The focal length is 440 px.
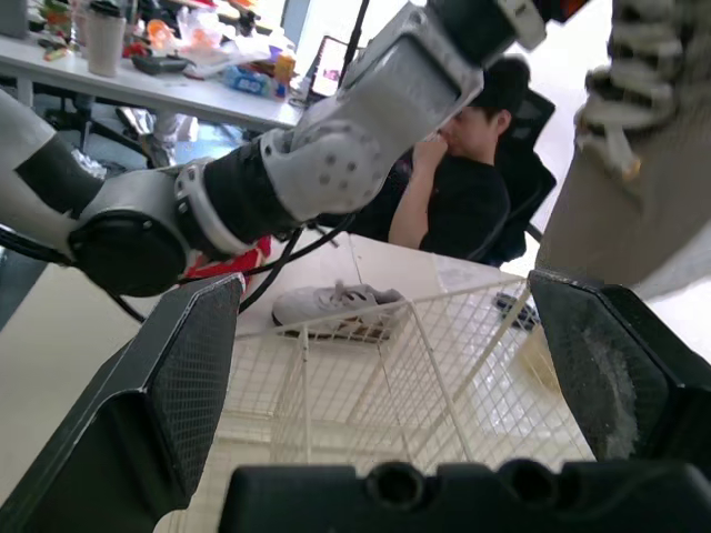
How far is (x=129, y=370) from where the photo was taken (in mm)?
63

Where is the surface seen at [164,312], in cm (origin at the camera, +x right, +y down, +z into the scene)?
(-3.3, 0.7, 7.5)

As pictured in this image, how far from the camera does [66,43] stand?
104.9 centimetres

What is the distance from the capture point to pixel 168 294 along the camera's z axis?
0.08m

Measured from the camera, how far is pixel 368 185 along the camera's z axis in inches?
9.49

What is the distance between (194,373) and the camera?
75 millimetres

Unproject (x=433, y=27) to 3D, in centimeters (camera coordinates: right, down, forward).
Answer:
(3.9, -12.2, 21.2)

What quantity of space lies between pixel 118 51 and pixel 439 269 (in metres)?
0.89

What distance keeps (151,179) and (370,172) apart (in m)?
0.14

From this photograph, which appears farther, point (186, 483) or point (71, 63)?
point (71, 63)

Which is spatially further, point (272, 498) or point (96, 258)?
point (96, 258)

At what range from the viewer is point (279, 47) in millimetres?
1345

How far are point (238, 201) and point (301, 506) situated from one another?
226 millimetres

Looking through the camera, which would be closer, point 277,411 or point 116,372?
point 116,372

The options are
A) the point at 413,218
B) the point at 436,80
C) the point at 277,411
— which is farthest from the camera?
the point at 413,218

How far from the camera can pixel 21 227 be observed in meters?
0.25

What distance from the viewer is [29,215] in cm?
24.7

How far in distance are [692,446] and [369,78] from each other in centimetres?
20.8

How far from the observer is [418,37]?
0.21 meters

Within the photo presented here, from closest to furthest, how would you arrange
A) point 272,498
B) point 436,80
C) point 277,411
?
point 272,498 → point 436,80 → point 277,411

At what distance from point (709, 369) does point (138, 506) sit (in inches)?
3.42

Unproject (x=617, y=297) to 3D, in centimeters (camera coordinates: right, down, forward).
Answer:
(4.7, 0.5, 7.7)
